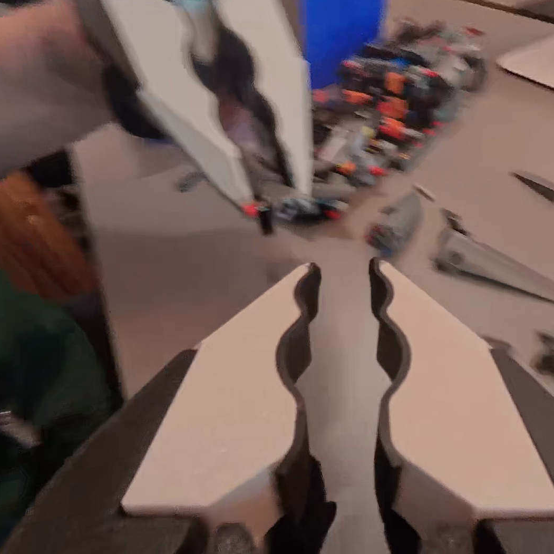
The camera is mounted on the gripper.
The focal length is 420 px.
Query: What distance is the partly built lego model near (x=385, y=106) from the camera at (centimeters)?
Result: ~34.0 centimeters
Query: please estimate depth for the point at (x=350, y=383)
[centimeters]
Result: ~21.8 centimeters
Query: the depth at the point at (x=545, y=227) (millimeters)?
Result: ~264 millimeters
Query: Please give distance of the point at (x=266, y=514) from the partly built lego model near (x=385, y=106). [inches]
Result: ~13.2 inches
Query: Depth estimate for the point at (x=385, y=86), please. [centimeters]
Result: ~37.9 centimeters
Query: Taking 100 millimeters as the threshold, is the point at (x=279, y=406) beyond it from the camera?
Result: no
